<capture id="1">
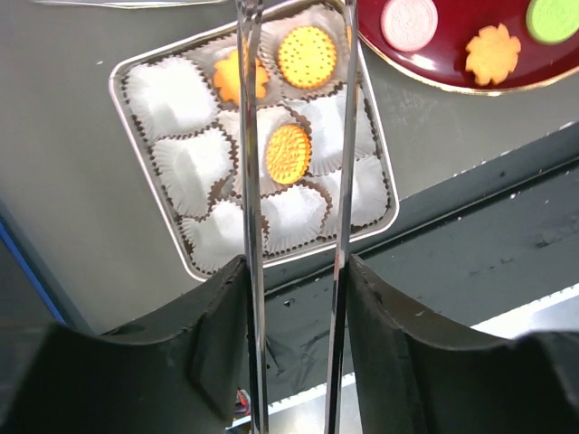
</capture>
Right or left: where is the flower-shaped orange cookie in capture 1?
Right.
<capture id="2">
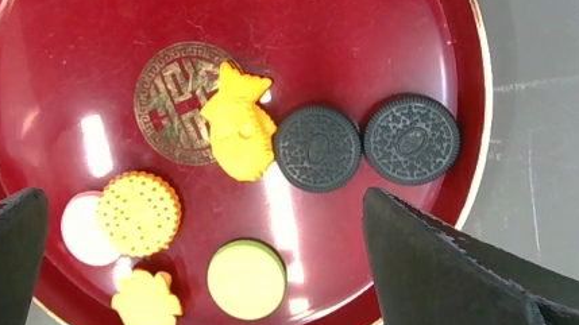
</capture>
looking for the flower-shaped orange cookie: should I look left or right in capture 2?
Left.
